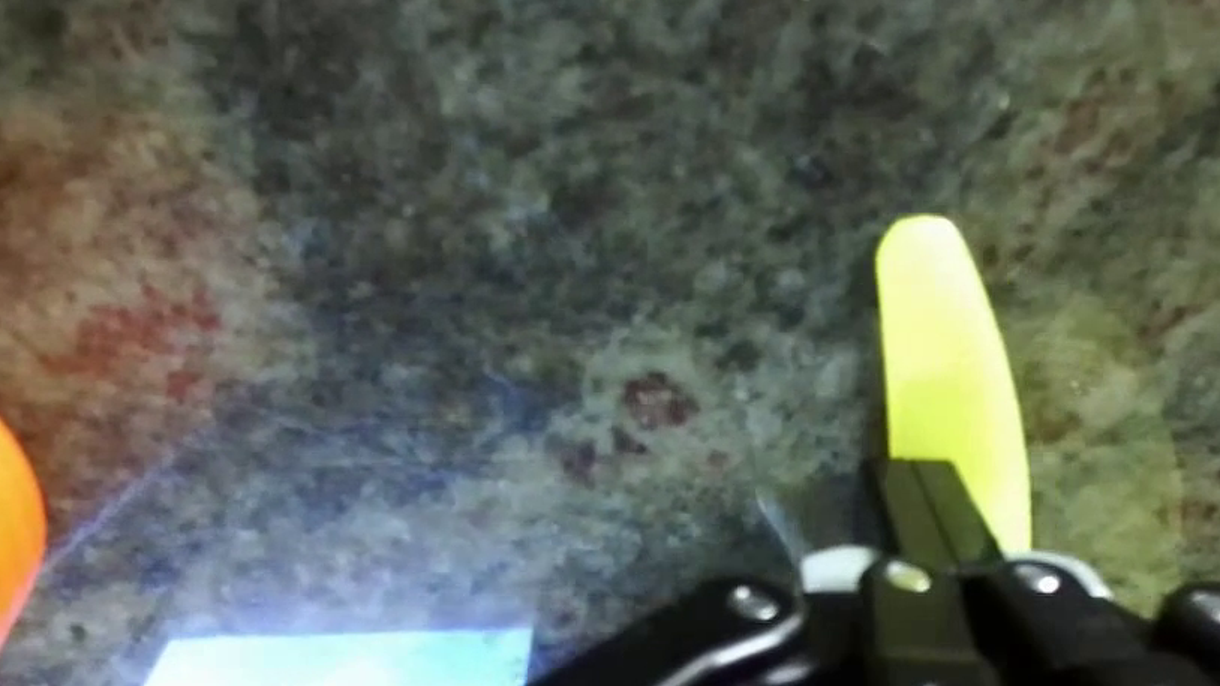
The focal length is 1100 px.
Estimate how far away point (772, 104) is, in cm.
14.4
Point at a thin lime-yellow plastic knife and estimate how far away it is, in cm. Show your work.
Pixel: (952, 406)
Endpoints: (884, 395), (1012, 378)
Size in pixels = √((1012 − 884)² + (395 − 378)²) = 129 px
Actual size ≈ 1.9 cm
Depth = focal length × actual size / size in pixels = 1100 × 1.9 / 129 = 16.2 cm
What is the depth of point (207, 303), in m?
0.15
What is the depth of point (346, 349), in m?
0.16
